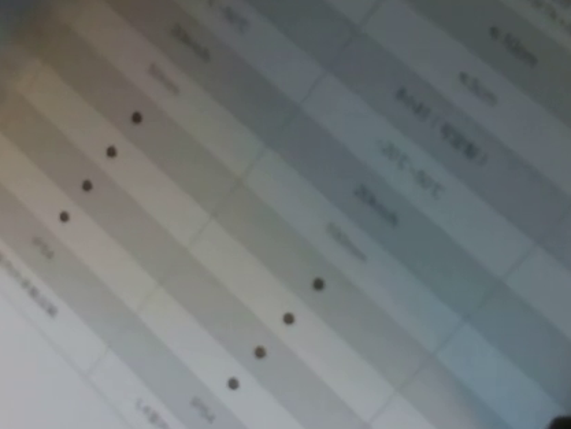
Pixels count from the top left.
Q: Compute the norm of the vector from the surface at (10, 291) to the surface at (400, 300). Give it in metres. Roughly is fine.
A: About 0.07 m
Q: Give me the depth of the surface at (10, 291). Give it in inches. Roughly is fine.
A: About 6 in
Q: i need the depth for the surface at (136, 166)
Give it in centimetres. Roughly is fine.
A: About 15 cm
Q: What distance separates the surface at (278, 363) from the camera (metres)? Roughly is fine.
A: About 0.14 m
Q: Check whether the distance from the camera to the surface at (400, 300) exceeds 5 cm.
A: Yep
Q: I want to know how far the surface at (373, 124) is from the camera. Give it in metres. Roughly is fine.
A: About 0.14 m
